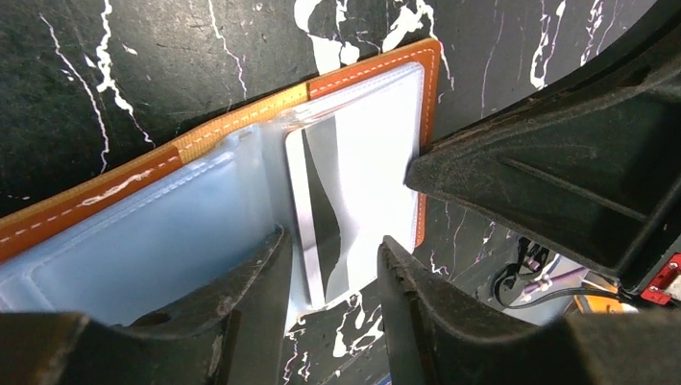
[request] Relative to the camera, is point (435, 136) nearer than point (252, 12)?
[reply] No
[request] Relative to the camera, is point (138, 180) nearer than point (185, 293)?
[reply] Yes
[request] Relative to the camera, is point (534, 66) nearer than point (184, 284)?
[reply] No
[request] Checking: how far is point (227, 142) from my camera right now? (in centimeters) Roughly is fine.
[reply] 11 cm
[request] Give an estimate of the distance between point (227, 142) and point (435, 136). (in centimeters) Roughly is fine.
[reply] 10 cm
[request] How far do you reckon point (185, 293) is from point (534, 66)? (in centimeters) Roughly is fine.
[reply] 20 cm
